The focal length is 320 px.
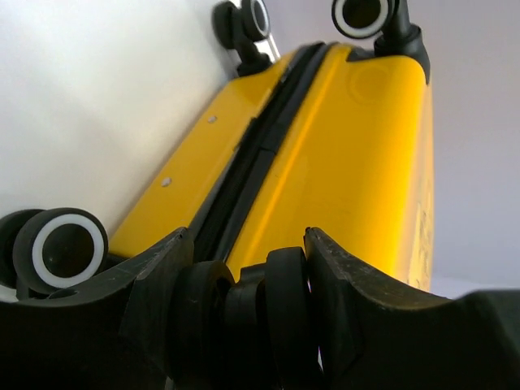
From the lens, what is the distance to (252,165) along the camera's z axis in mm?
246

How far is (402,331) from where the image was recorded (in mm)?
49

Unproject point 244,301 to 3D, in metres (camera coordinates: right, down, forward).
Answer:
(-0.006, 0.032, 0.101)

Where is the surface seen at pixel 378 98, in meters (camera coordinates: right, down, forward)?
(0.095, -0.083, 0.260)

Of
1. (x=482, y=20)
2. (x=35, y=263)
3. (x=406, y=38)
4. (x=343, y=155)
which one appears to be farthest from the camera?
(x=482, y=20)

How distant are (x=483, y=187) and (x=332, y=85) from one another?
0.532 meters

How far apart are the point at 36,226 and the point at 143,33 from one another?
0.203 meters

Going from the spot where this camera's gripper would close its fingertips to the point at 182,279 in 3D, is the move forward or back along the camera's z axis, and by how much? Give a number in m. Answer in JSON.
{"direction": "back", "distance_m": 0.044}

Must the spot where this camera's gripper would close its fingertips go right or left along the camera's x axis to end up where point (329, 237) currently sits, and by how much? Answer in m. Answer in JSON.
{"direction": "right", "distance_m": 0.033}

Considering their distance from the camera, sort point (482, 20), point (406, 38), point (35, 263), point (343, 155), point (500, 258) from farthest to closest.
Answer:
1. point (500, 258)
2. point (482, 20)
3. point (406, 38)
4. point (343, 155)
5. point (35, 263)

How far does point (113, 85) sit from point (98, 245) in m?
0.141

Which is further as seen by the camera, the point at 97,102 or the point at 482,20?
the point at 482,20

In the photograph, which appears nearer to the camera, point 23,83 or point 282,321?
point 282,321

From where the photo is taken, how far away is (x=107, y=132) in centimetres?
26.7

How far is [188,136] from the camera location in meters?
0.330

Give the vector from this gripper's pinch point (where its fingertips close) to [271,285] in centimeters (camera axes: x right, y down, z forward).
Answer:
(0.9, 1.1, -4.9)

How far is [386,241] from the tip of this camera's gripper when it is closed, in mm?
87

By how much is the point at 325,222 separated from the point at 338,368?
11.9 cm

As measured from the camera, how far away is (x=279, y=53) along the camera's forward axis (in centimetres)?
53.3

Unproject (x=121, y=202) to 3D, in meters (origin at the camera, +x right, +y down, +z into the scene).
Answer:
(-0.124, 0.003, 0.281)

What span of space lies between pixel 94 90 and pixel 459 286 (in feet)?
3.393

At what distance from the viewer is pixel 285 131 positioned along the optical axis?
0.861ft

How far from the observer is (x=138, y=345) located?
83 millimetres

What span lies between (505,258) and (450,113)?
0.496 metres

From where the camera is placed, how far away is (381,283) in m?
0.082

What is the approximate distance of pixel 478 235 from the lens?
0.764m

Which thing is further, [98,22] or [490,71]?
[490,71]
